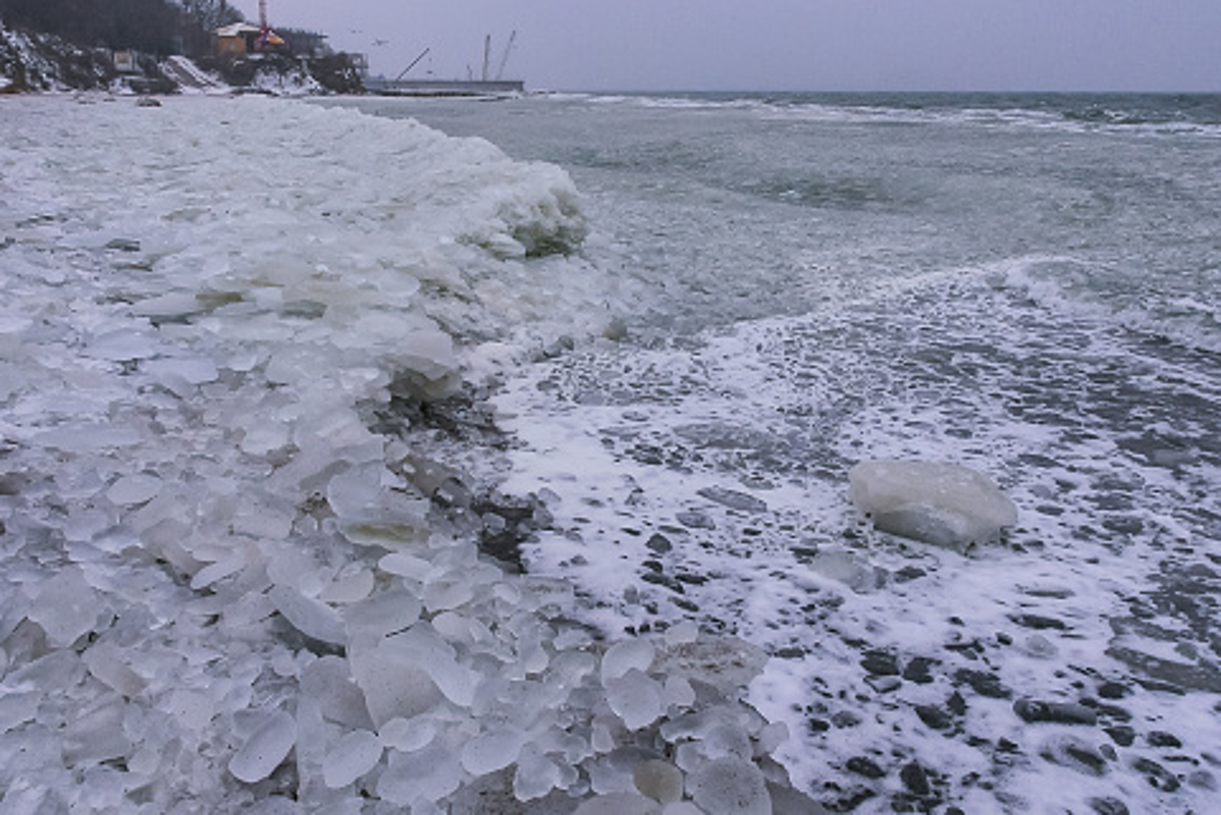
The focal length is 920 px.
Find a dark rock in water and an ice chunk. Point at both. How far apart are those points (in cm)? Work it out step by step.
Dark rock in water: pixel (1054, 712), depth ≈ 221.6 cm
Ice chunk: pixel (932, 501), depth ≈ 293.9 cm
Offset across the image ≈ 43.0 cm
Depth offset = 293.9 - 221.6 = 72.3 cm
Total distance = √(offset across the image² + depth offset²) = √(43.0² + 72.3²) = 84.1 cm
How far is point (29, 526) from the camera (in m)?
2.356
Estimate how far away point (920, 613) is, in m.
2.566
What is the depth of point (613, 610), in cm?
256.6
